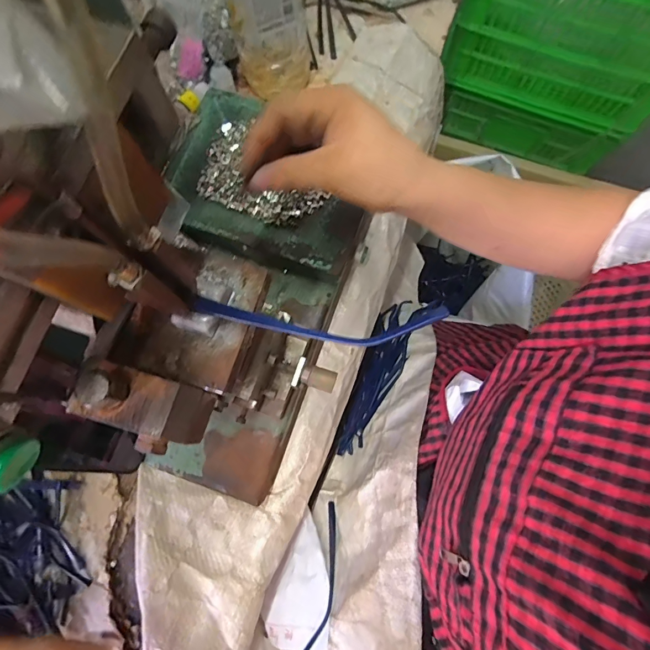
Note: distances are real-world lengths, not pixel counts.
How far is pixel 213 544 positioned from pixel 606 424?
0.348m

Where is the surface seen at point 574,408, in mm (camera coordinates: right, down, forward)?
(153, 51, 242)

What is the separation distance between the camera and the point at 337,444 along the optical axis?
52.7 cm

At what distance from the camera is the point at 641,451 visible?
0.213 meters

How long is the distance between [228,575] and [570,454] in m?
0.317

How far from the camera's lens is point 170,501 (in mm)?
389

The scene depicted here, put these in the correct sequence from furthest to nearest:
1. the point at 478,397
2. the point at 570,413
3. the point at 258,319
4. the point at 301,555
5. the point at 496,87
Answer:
the point at 496,87 > the point at 301,555 > the point at 478,397 > the point at 570,413 > the point at 258,319

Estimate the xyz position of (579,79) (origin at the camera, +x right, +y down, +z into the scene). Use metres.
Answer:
(1.079, -1.042, 1.677)

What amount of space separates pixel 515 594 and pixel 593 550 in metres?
0.049

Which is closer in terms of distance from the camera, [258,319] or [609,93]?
[258,319]

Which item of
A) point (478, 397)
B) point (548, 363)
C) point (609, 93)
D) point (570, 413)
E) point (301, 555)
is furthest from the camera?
point (609, 93)

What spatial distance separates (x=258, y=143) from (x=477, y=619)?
337 mm

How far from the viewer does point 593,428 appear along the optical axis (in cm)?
23.4

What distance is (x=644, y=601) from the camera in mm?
176

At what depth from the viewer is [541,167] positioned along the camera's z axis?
4.261ft

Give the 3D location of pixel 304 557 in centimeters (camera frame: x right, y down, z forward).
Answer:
(-2.5, 27.9, 47.3)

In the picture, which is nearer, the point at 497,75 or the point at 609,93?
the point at 609,93

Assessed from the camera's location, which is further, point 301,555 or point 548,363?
point 301,555

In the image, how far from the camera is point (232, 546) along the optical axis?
15.07 inches

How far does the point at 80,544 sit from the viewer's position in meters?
0.391

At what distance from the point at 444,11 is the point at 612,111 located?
1362 millimetres

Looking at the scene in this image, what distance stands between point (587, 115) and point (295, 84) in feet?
5.649

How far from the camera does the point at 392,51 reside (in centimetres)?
58.4
